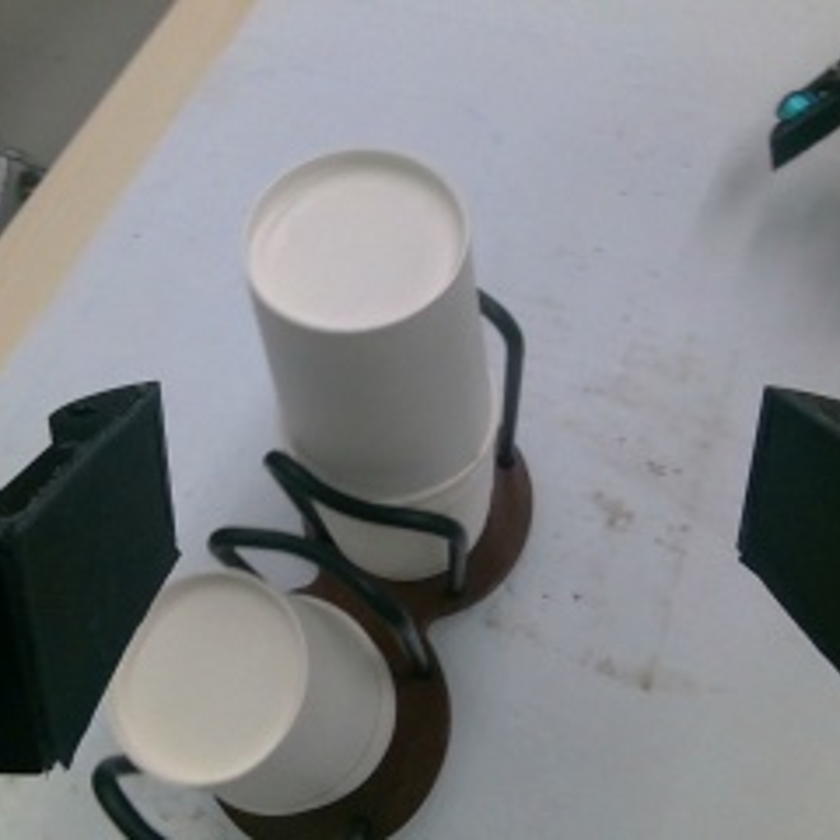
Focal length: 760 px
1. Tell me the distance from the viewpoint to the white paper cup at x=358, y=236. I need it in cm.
19.2 cm
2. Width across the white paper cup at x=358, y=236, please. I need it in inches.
2.2 in
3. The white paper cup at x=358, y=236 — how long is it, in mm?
103 mm
